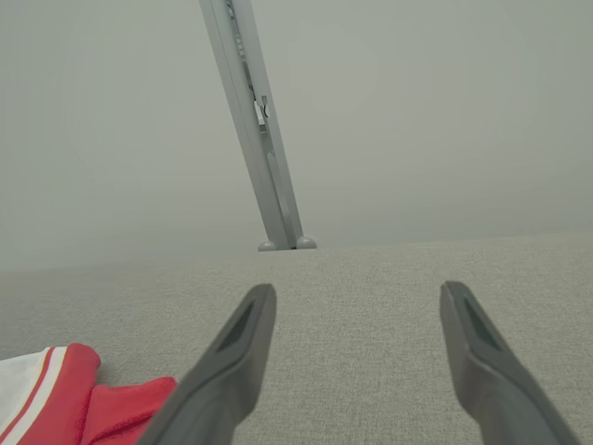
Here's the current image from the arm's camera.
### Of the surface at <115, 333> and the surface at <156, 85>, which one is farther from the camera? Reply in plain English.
The surface at <156, 85> sits farther back.

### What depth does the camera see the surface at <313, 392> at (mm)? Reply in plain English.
Depth: 262 mm.

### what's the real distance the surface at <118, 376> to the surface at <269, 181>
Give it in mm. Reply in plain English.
Straight line: 494 mm.

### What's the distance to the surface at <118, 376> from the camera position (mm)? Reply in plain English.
Depth: 321 mm.

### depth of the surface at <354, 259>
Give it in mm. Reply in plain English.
I'd say 427 mm.

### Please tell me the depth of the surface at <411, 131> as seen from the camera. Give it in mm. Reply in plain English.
It's roughly 654 mm from the lens.

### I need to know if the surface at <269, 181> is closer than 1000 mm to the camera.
Yep

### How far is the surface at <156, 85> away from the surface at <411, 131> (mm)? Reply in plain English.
It's about 429 mm.

